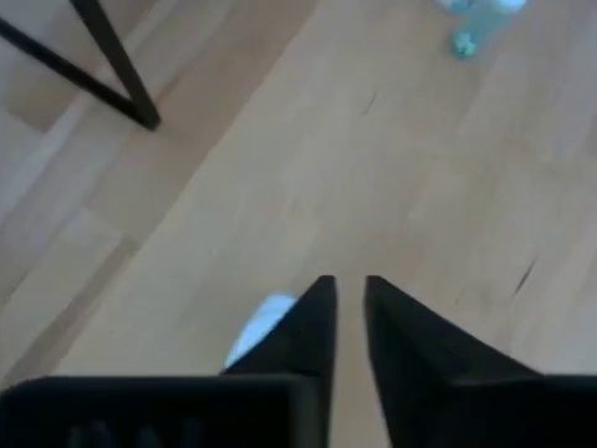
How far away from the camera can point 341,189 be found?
0.940 ft

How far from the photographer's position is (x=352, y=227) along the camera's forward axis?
0.929ft

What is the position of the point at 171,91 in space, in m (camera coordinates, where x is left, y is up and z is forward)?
(0.089, 0.092, 0.283)

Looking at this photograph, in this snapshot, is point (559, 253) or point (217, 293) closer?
point (217, 293)

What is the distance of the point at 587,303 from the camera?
29.4cm

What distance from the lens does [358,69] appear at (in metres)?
0.30

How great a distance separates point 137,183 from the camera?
0.890 feet

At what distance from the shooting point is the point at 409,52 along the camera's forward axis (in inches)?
12.17

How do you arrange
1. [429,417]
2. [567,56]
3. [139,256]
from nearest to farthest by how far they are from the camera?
[429,417] → [139,256] → [567,56]

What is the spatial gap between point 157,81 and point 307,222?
0.471 feet

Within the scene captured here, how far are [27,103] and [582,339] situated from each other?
1.394 feet

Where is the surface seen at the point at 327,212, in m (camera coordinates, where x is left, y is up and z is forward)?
(-0.021, 0.008, 0.283)

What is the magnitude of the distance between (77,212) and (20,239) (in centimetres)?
3.8

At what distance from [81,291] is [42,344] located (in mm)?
38

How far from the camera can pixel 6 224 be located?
0.26 metres

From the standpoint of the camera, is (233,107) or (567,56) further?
(567,56)

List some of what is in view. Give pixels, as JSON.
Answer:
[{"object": "white bottle", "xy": [264, 326]}]

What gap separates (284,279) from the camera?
10.72 inches
